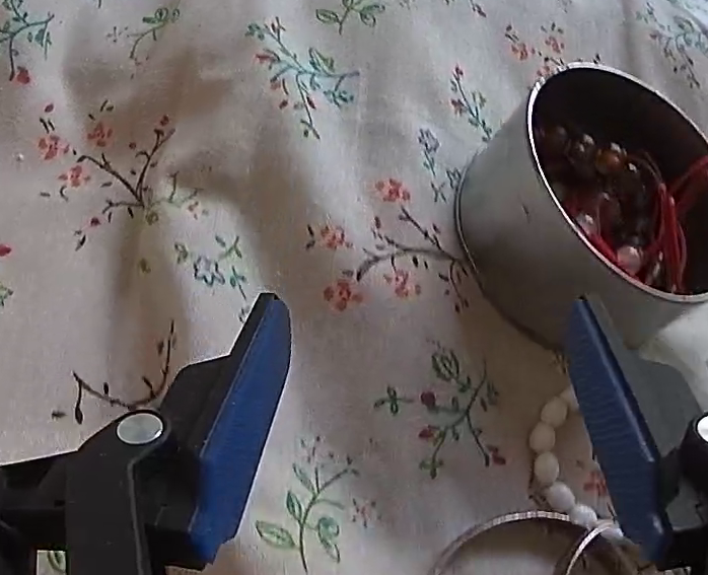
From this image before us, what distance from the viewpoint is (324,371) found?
178mm

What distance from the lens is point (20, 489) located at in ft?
0.256

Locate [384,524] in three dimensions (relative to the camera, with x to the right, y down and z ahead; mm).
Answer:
(7, 66, 163)

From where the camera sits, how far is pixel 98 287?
183 mm

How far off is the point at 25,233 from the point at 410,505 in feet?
0.471

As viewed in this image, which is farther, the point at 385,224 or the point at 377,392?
the point at 385,224

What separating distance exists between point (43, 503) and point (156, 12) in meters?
0.215

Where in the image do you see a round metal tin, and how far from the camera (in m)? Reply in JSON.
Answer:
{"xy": [510, 200], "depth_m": 0.188}

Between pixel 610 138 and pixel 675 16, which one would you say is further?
pixel 675 16

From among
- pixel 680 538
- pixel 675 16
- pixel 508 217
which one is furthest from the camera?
pixel 675 16

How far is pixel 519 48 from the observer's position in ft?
0.868

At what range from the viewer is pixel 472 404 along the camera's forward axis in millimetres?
182

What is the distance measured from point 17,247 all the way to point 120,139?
0.185 feet

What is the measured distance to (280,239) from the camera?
0.189 metres

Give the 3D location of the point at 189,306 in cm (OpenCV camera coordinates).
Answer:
(-4.5, 0.6, 16.7)

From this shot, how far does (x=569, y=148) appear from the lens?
0.719ft

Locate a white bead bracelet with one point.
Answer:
(545, 446)

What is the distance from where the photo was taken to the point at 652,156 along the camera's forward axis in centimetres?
22.8
